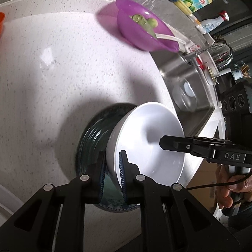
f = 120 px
- Camera-to-white bowl at (154, 135) range?
- 157 millimeters
- Which is farther away in this picture, the steel sink at (183, 77) or the dark green patterned dish at (94, 135)?
- The steel sink
- Estimate the real-world distance between the white speckled counter at (38, 87) and the white bowl at (154, 135).
- 185 millimeters
- For this image, determine the depth of the white speckled counter at (38, 87).
- 135 millimeters
